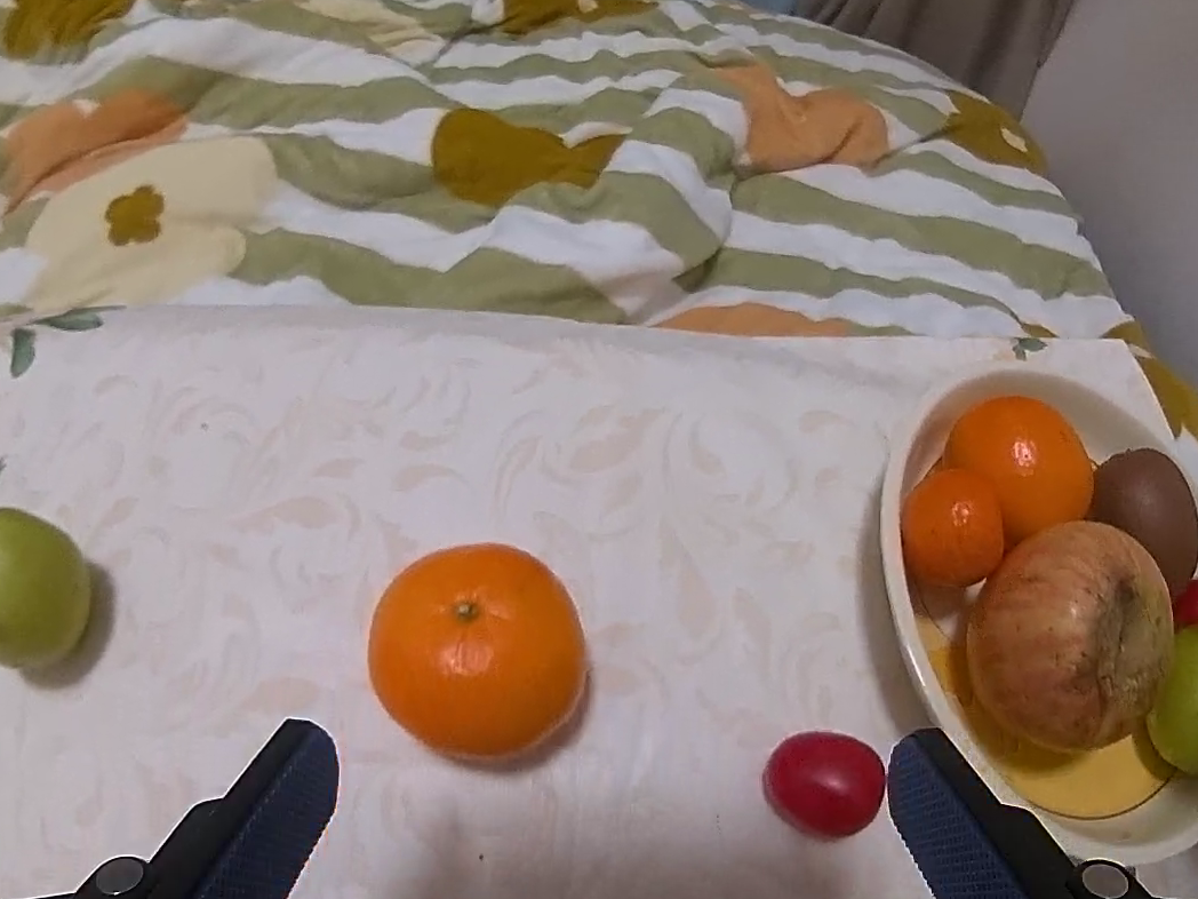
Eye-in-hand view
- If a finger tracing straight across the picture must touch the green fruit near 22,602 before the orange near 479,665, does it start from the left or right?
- left
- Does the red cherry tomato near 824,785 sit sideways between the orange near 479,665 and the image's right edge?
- yes
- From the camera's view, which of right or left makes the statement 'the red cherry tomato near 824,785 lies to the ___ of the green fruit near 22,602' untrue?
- left
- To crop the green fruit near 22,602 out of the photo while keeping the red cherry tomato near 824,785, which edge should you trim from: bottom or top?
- top
